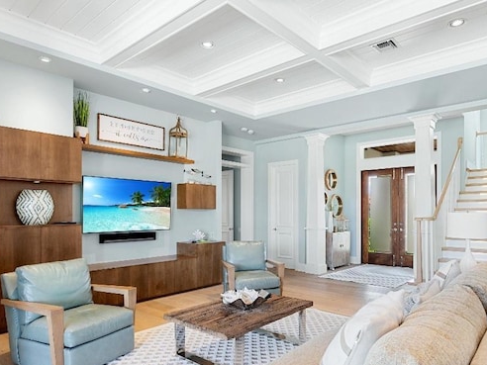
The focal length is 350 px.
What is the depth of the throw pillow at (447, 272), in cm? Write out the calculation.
Edge pixels: (437, 280), (459, 260)
Physical size ≈ 22.4 cm
Size in pixels = √((459 - 437)² + (280 - 260)²) = 30 px
Distance from the camera = focal length · physical size / size in pixels = 350 · 22.4 / 30 = 261.3 cm
